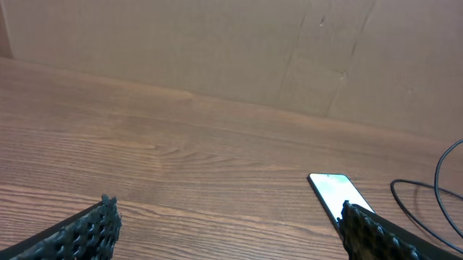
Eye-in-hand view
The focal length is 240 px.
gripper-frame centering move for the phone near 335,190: 0.164 meters right; 0.177 meters down
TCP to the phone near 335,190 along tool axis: 0.222 meters
